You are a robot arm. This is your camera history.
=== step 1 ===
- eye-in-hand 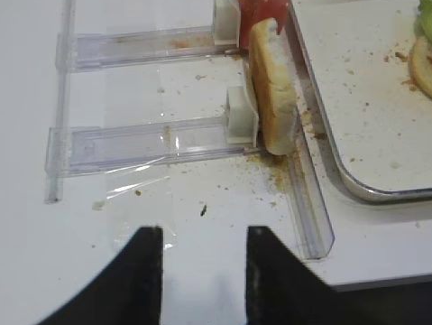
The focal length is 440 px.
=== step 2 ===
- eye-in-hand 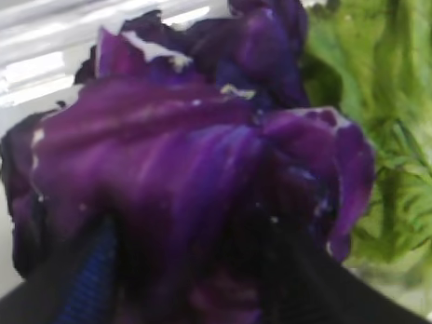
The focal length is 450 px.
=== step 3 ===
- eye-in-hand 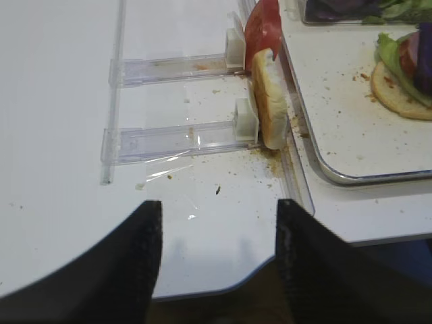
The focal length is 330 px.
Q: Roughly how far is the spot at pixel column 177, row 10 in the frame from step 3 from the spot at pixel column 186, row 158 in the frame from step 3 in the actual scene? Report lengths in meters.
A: I get 0.236 meters.
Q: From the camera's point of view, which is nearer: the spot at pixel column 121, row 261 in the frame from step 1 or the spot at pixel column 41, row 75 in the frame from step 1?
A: The spot at pixel column 121, row 261 in the frame from step 1.
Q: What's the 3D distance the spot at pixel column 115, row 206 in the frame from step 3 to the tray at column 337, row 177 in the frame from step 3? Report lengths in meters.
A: The distance is about 0.199 meters.
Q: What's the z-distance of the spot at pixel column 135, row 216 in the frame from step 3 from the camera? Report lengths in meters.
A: It's 0.101 meters away.
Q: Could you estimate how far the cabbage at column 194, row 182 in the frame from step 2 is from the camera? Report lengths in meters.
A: Maybe 0.105 meters.
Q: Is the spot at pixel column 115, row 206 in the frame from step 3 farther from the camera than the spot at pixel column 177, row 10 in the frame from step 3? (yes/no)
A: no
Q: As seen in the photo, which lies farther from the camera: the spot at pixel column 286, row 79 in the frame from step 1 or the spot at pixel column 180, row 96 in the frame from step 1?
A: The spot at pixel column 180, row 96 in the frame from step 1.
